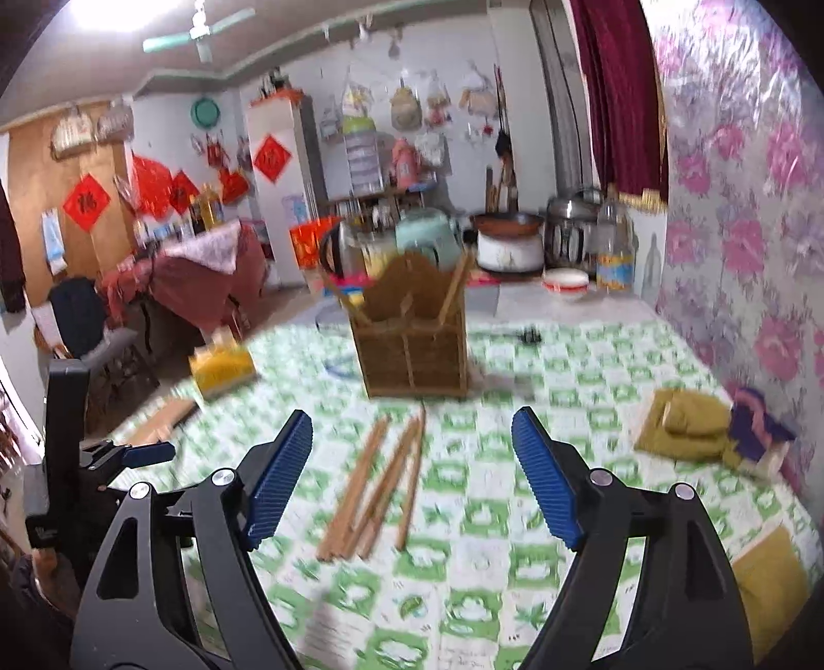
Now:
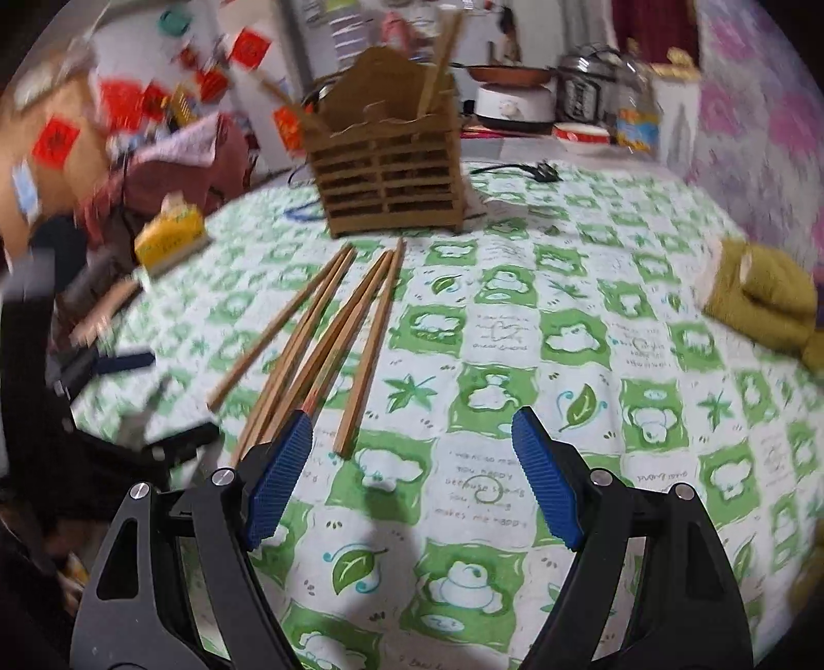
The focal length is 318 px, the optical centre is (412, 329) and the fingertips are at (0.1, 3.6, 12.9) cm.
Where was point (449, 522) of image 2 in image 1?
[462, 579]
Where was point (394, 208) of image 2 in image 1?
[418, 383]
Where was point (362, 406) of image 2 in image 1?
[409, 523]
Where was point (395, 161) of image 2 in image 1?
[420, 350]
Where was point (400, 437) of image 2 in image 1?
[433, 539]
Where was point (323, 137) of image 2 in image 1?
[368, 328]
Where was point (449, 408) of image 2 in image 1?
[460, 523]
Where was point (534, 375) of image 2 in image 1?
[508, 504]
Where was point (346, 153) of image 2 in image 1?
[384, 341]
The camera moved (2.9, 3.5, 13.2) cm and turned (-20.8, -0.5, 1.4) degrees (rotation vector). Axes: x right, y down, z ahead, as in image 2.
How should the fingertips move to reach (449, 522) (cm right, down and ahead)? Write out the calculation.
Same point in image 1: (462, 579)
Lens distortion: too large to triangulate
Depth by eye ≈ 11.2 cm
Right of the camera ≈ 1.5 cm
Down from the camera ≈ 7.9 cm
From the fingertips = (right, down, depth) - fingertips = (1.5, 7.9, 11.2) - (0.1, 3.6, 12.9) = (1.4, 4.3, -1.7) cm
Would closing now pinch that exact spot? no
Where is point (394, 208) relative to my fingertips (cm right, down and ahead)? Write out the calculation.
Same point in image 1: (418, 383)
Lens distortion: too large to triangulate
Depth by eye ≈ 29.6 cm
Right of the camera ≈ -1.8 cm
Down from the camera ≈ -11.9 cm
From the fingertips = (right, down, depth) - fingertips = (-1.8, -11.9, 29.6) - (0.1, 3.6, 12.9) = (-1.9, -15.5, 16.7) cm
Would closing now pinch that exact spot? no
